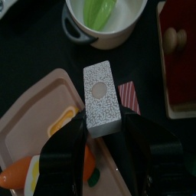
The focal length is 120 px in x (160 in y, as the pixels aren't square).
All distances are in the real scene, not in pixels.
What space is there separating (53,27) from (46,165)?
0.207m

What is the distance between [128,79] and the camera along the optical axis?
204mm

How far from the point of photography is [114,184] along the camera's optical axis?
18.4cm

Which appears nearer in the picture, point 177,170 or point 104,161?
point 177,170

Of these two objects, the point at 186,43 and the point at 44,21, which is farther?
the point at 44,21

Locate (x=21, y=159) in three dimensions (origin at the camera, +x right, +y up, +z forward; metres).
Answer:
(-0.119, -0.072, 0.183)

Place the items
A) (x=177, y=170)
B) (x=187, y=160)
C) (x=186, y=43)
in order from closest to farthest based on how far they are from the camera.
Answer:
(x=177, y=170)
(x=186, y=43)
(x=187, y=160)

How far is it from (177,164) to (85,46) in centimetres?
18.8

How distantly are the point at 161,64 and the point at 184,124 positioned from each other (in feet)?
0.265

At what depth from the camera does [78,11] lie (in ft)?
0.614

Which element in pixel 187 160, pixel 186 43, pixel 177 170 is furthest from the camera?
pixel 187 160

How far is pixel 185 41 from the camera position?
139 mm

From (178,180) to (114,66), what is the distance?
0.162 m

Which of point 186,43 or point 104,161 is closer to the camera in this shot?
point 186,43

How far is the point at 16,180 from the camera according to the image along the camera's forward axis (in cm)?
17.2

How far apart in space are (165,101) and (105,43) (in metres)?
0.118

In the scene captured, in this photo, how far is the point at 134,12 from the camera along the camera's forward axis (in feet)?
0.630

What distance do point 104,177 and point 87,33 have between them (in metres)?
0.162

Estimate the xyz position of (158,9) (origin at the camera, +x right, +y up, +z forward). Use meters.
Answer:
(0.106, 0.116, 0.209)

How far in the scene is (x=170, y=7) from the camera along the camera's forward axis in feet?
0.555

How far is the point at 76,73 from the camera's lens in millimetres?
210

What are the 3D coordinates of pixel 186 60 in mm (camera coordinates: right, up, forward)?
(104, 33, 142)

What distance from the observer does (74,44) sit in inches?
8.54
